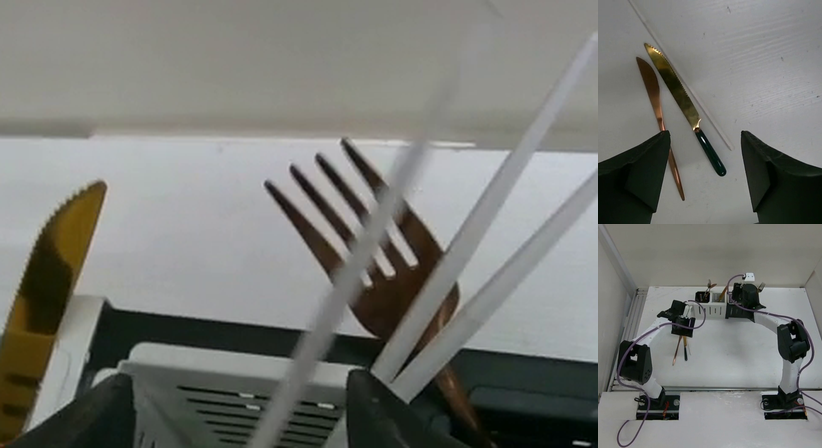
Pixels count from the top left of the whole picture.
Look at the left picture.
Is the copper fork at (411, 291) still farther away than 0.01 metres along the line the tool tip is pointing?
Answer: yes
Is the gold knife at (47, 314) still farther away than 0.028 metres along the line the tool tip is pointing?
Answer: yes
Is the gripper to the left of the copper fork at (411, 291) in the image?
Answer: yes
